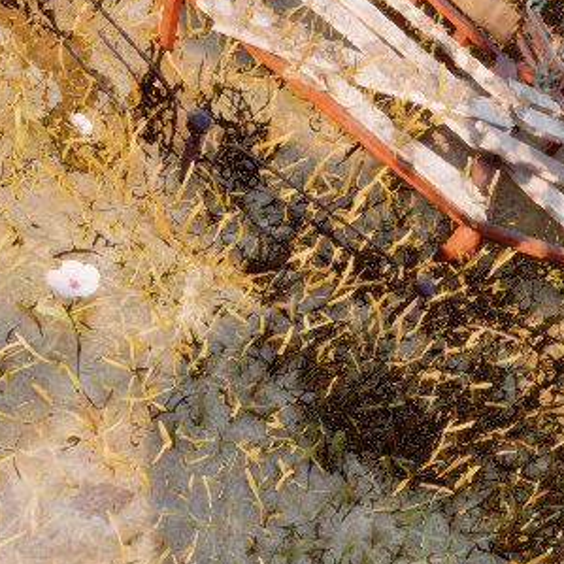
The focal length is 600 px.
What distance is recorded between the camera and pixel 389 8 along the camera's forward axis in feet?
24.0

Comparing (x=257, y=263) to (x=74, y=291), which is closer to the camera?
(x=74, y=291)

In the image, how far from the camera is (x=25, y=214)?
4.48m

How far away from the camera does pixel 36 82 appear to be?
5.48m

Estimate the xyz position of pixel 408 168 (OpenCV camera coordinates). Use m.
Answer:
(1.11, -0.93, 5.29)

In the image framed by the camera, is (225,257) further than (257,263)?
No

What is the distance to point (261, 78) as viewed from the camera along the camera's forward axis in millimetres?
6252

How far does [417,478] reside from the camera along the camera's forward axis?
3.81 meters

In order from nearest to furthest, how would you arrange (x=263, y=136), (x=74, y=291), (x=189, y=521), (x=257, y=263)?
1. (x=189, y=521)
2. (x=74, y=291)
3. (x=257, y=263)
4. (x=263, y=136)

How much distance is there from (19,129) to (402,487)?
3.54 metres

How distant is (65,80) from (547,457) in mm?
4911

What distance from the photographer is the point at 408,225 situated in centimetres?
542

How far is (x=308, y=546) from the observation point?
3521mm

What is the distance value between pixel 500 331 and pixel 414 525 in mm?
2259

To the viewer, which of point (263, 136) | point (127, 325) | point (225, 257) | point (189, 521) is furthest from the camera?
point (263, 136)

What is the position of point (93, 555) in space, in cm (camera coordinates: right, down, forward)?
(-100, 148, 327)

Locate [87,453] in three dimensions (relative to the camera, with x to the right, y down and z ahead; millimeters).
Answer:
(-1091, 1014, 3623)

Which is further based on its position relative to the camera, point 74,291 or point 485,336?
point 485,336

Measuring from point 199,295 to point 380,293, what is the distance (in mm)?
1480

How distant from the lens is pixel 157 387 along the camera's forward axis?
12.4 ft

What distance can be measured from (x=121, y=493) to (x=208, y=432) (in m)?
0.62

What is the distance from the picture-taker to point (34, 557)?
3219mm

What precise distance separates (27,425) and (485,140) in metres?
4.17
